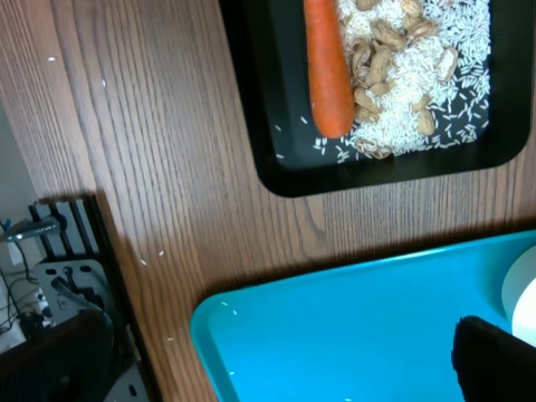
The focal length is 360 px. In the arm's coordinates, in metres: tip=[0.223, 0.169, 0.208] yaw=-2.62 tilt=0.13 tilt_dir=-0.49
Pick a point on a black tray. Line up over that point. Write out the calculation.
Black tray: pixel (262, 21)
Spot straight below the gripper: (300, 154)
Gap right in the image ≈ -0.030 m
Gap up in the image ≈ 0.099 m
Image right, in the arm's axes = (cos(yaw), sin(yaw)) = (cos(-2.62), sin(-2.62)) = (-0.867, -0.498)
Image up, in the arm's axes = (-sin(yaw), cos(yaw)) = (0.498, -0.867)
Move = gap right * image right + gap up * image up = -0.030 * (-0.867, -0.498) + 0.099 * (0.498, -0.867) = (0.075, -0.071) m
Goal = tip + move = (0.223, 0.169) + (0.075, -0.071) = (0.298, 0.098) m
Length of the move = sqrt(0.075^2 + (-0.071)^2) = 0.103 m
Already lined up (within 0.02 m)? 0.103 >= 0.02, so no
